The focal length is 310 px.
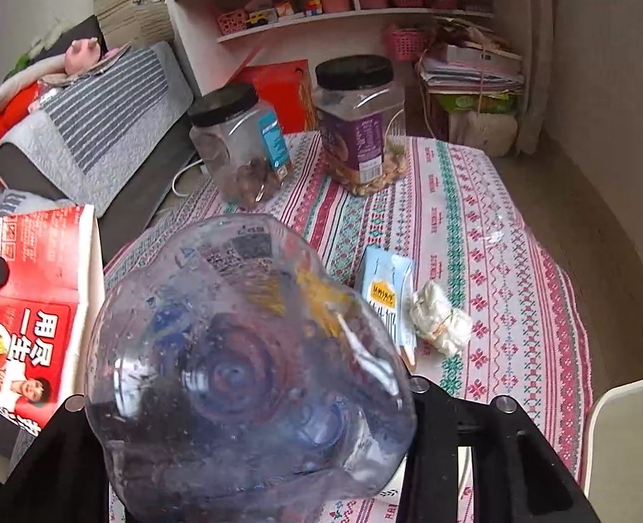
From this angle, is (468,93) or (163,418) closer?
(163,418)

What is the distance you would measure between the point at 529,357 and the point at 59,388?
34.1 centimetres

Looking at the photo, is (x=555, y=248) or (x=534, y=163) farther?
(x=534, y=163)

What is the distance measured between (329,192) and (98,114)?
0.655 metres

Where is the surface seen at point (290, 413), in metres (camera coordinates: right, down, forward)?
(-0.006, 0.034, 0.063)

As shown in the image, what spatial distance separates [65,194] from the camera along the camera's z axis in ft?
1.594

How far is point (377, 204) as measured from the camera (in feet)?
1.223

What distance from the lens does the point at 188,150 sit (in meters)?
1.031

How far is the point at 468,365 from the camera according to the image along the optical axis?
229mm

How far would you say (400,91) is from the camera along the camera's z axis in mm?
312

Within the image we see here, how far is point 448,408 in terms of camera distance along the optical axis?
0.073 metres

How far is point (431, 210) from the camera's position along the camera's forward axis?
1.138 ft

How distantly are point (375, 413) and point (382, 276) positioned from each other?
201mm

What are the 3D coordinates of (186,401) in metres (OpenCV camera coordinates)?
(-0.030, 0.033, 0.060)

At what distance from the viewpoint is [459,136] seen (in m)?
0.803

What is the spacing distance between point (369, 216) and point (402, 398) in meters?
0.307

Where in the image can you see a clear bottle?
(243, 374)

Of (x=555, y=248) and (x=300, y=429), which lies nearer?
(x=300, y=429)
